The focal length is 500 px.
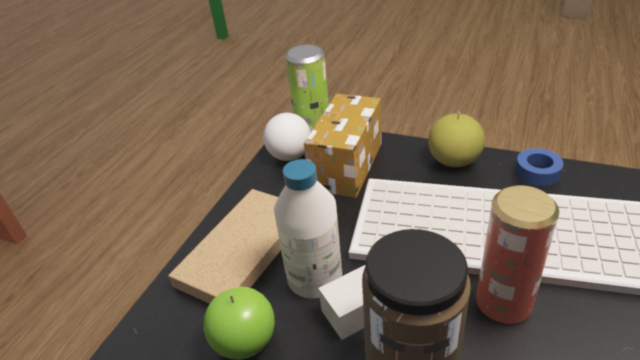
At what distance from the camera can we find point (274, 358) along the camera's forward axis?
47.6 centimetres

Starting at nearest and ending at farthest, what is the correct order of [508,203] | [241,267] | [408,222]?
[508,203], [241,267], [408,222]

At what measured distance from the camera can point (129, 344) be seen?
503mm

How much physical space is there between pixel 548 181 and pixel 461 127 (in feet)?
0.413

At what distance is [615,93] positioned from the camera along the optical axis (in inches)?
80.72

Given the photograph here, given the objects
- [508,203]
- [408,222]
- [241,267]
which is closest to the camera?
[508,203]

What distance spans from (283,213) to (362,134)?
19.8 centimetres

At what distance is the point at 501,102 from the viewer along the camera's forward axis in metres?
2.075

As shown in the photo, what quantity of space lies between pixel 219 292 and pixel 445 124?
1.137 ft

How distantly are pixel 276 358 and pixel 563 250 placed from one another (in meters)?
0.313

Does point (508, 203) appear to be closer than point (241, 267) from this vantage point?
Yes

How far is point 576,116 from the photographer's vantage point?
1.948 meters

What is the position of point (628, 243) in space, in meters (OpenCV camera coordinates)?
(0.321, 0.067, 0.525)

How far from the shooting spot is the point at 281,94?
7.515 feet

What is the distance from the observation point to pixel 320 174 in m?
0.641

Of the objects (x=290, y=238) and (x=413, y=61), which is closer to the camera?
(x=290, y=238)

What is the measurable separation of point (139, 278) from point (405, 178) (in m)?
1.092

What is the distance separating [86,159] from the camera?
2016 mm

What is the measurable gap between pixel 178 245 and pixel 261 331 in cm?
120.5

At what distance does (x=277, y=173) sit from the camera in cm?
69.9

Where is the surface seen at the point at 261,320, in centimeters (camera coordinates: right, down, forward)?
(-5.3, 12.6, 45.3)

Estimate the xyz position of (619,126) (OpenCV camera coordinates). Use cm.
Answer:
(111.5, -20.1, 187.7)
